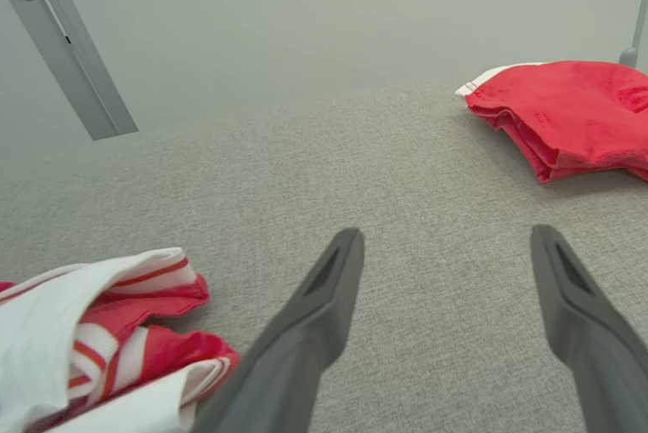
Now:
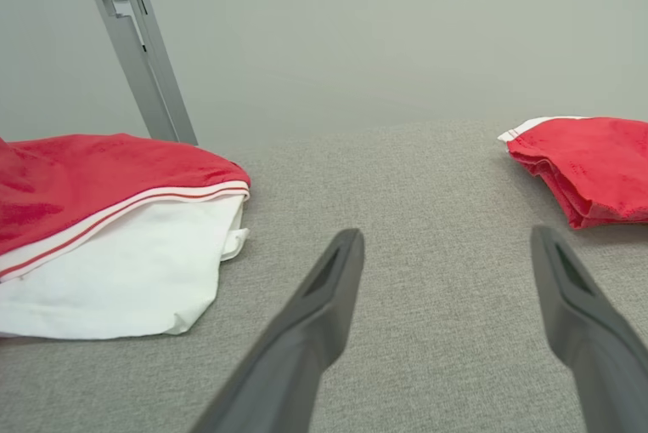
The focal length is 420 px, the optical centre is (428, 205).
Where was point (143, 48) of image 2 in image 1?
[63, 31]
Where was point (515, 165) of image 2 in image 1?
[476, 120]
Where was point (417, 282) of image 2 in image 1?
[378, 257]
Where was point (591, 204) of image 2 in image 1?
[558, 153]
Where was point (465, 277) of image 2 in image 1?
[430, 246]
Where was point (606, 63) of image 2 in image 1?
[565, 8]
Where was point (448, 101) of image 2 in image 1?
[406, 62]
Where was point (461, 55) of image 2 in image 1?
[414, 11]
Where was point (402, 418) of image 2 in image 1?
[369, 408]
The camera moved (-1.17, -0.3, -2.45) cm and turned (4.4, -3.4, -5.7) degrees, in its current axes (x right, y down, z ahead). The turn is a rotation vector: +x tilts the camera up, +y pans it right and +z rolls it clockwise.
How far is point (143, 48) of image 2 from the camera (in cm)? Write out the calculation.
Same point in image 1: (63, 31)
Lens distortion: too large to triangulate
Depth by eye ~ 66.1 cm
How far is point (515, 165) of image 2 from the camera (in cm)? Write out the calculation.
Same point in image 1: (476, 120)
Lens distortion: small
With the camera's turn undone = (476, 120) rotated by (-4.4, 3.4, 5.7) degrees = (507, 159)
Shift in x = 507 - 515 = -8 px, too small to triangulate
Depth by eye ~ 39.3 cm
